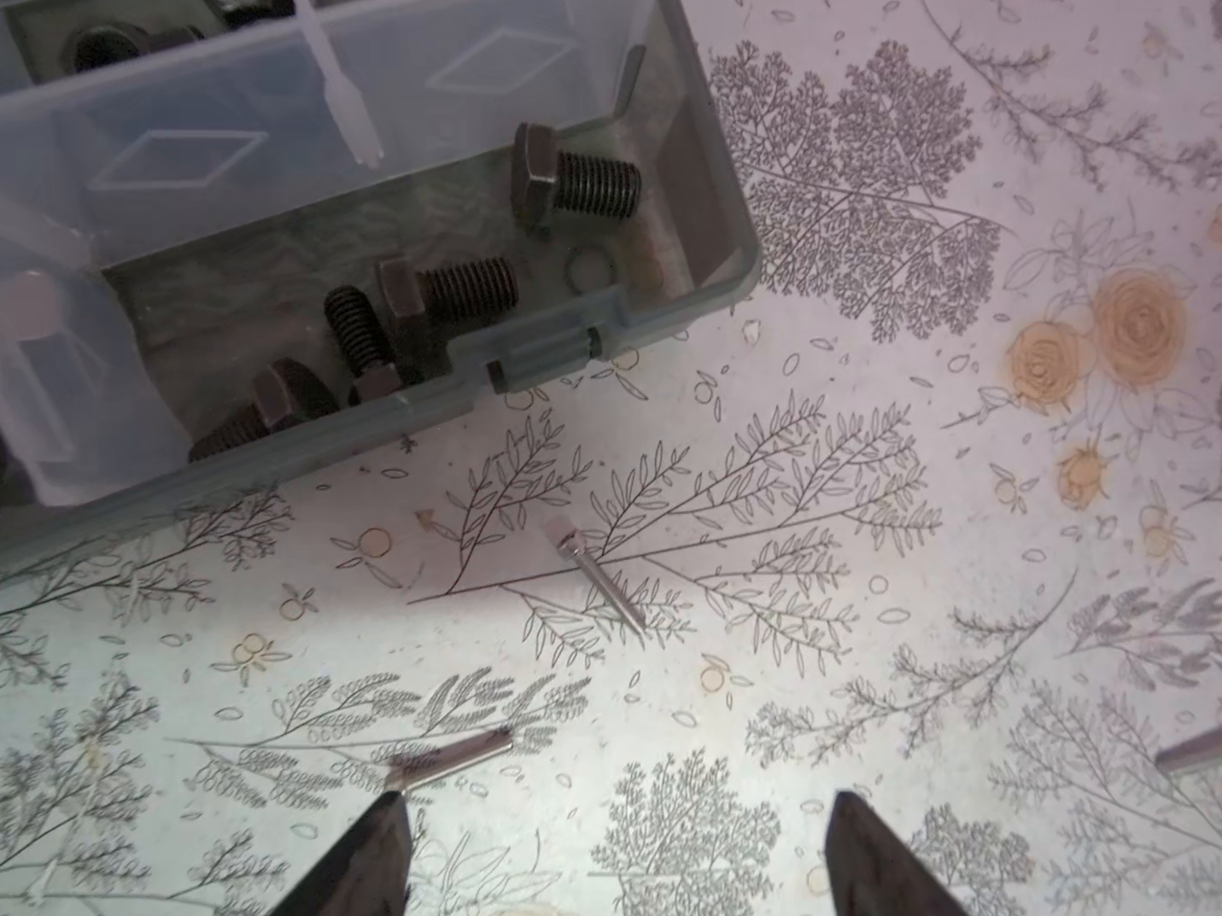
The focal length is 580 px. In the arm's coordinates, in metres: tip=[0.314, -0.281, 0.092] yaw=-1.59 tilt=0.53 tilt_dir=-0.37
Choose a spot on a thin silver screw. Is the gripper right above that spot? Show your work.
Thin silver screw: at (617, 598)
Where the gripper would land: (575, 678)
Offset right in the picture ≈ 0.012 m
Offset up in the picture ≈ 0.021 m
Picture right, in the arm's axes = (cos(yaw), sin(yaw)) = (cos(-1.59), sin(-1.59)) = (-0.019, -1.000)
Picture up, in the arm's axes = (-sin(yaw), cos(yaw)) = (1.000, -0.019)
Move = offset right · picture right + offset up · picture up = 0.012 · (-0.019, -1.000) + 0.021 · (1.000, -0.019) = (0.021, -0.012) m
New position = tip + move = (0.314, -0.281) + (0.021, -0.012) = (0.335, -0.293) m
Distance to move = √(0.021² + (-0.012)²) = 0.024 m
Lined up (within 0.02 m)? 0.024 ≥ 0.02, so no
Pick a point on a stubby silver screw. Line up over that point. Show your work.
Stubby silver screw: at (449, 757)
Where the gripper would land: (575, 678)
Offset right in the picture ≈ -0.036 m
Offset up in the picture ≈ -0.020 m
Picture right, in the arm's axes = (cos(yaw), sin(yaw)) = (cos(-1.59), sin(-1.59)) = (-0.019, -1.000)
Picture up, in the arm's axes = (-sin(yaw), cos(yaw)) = (1.000, -0.019)
Move = offset right · picture right + offset up · picture up = -0.036 · (-0.019, -1.000) + (-0.020) · (1.000, -0.019) = (-0.019, 0.036) m
New position = tip + move = (0.314, -0.281) + (-0.019, 0.036) = (0.295, -0.245) m
Distance to move = √((-0.019)² + 0.036²) = 0.041 m
Lined up to begin with (within 0.02 m)? 0.041 ≥ 0.02, so no
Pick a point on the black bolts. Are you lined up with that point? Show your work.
Black bolts: at (577, 185)
Where the gripper would land: (575, 678)
Offset right in the picture ≈ 0.000 m
Offset up in the picture ≈ 0.128 m
Picture right, in the arm's axes = (cos(yaw), sin(yaw)) = (cos(-1.59), sin(-1.59)) = (-0.019, -1.000)
Picture up, in the arm's axes = (-sin(yaw), cos(yaw)) = (1.000, -0.019)
Move = offset right · picture right + offset up · picture up = 0.000 · (-0.019, -1.000) + 0.128 · (1.000, -0.019) = (0.128, -0.002) m
New position = tip + move = (0.314, -0.281) + (0.128, -0.002) = (0.442, -0.283) m
Distance to move = √(0.128² + (-0.002)²) = 0.128 m
Lined up (within 0.02 m)? 0.128 ≥ 0.02, so no
